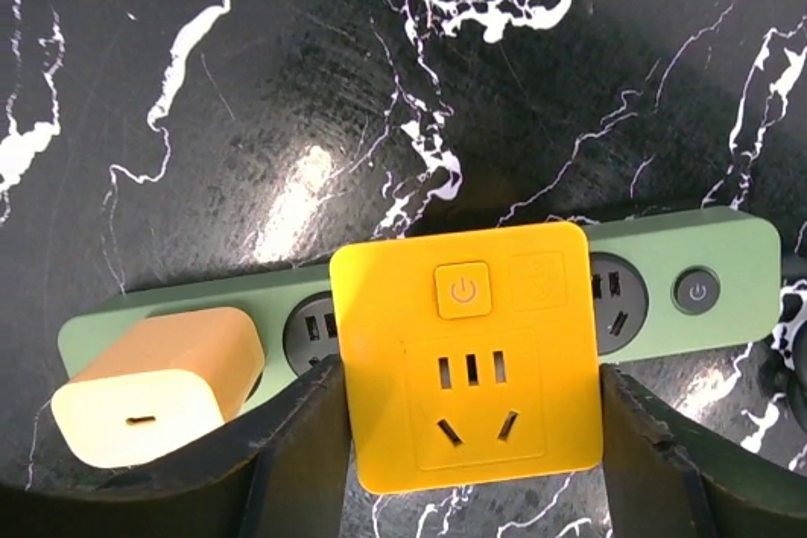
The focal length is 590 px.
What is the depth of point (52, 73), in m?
0.20
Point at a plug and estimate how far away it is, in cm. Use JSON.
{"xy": [467, 329], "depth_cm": 13.6}
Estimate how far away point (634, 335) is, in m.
0.21
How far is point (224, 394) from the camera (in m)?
0.16
